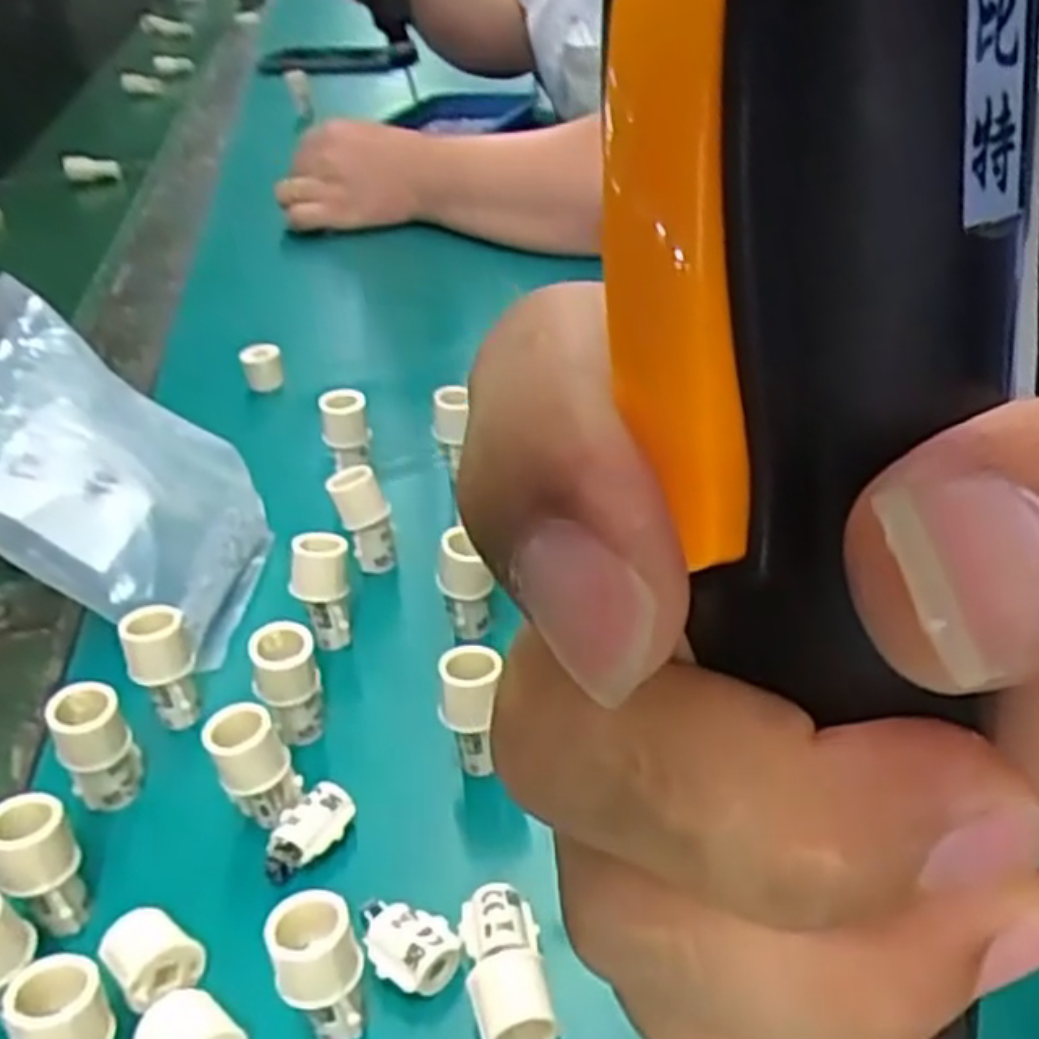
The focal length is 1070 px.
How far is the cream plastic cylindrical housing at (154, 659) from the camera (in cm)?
35.4
